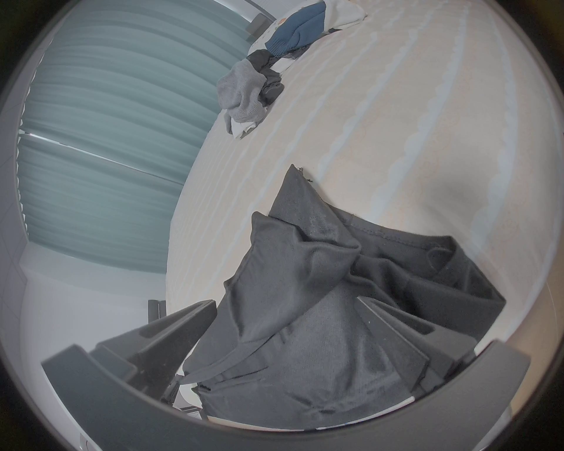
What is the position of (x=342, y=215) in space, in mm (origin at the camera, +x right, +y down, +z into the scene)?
(55, -10, 132)

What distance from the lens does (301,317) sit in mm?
125

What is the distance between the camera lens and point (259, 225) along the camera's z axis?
0.636ft

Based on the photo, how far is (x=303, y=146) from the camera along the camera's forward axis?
7.44 inches

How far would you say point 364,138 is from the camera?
13.0 centimetres

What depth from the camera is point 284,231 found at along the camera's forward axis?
161mm

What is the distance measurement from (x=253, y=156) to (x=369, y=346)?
326 millimetres

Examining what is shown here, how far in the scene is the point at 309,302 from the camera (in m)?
0.121

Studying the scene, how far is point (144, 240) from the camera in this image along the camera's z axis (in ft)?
5.082

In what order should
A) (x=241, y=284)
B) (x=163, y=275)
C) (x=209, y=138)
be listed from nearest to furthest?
(x=241, y=284), (x=209, y=138), (x=163, y=275)

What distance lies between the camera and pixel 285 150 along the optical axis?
0.214m

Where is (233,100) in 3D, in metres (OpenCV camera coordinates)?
(-0.114, -0.298, 0.288)

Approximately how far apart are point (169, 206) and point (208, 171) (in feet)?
4.460

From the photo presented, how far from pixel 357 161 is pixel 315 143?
2.66 inches

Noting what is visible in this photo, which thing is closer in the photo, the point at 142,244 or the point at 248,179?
the point at 248,179

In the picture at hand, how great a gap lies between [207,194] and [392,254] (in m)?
0.505

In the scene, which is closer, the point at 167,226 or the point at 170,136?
the point at 170,136

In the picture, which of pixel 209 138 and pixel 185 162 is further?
pixel 185 162

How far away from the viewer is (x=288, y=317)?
131 mm

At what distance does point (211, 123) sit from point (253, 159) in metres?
1.348

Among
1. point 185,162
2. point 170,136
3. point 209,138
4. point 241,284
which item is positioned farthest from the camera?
point 185,162

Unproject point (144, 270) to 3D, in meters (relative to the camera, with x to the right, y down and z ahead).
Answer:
(-2.128, 0.685, 1.800)

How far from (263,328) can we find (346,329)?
3.64 inches
